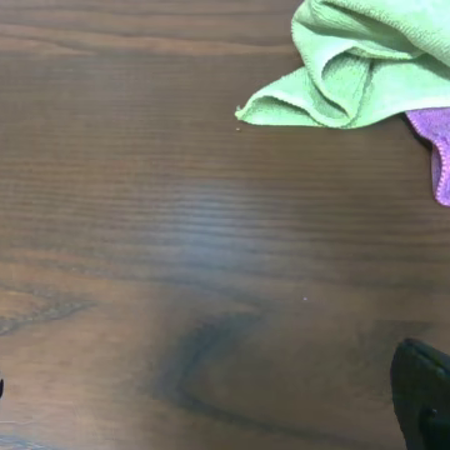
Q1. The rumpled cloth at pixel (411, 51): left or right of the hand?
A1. right

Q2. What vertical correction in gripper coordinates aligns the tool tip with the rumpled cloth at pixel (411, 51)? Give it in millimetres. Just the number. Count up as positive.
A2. 65

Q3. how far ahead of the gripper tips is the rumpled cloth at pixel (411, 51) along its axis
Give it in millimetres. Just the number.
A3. 182

